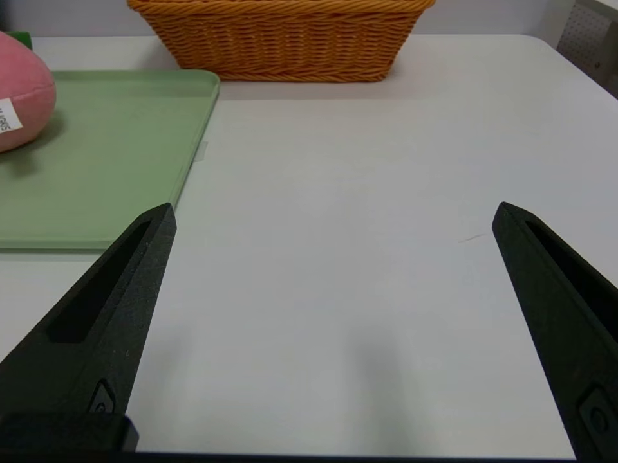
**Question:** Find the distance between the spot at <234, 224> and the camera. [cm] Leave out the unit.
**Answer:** 28.0

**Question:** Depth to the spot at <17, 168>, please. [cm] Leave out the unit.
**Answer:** 32.4

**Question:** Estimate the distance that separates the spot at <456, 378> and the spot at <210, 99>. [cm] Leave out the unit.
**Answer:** 33.0

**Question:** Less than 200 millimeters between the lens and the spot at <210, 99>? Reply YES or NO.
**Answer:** NO.

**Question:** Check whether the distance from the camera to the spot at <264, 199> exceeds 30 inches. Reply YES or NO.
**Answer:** NO.

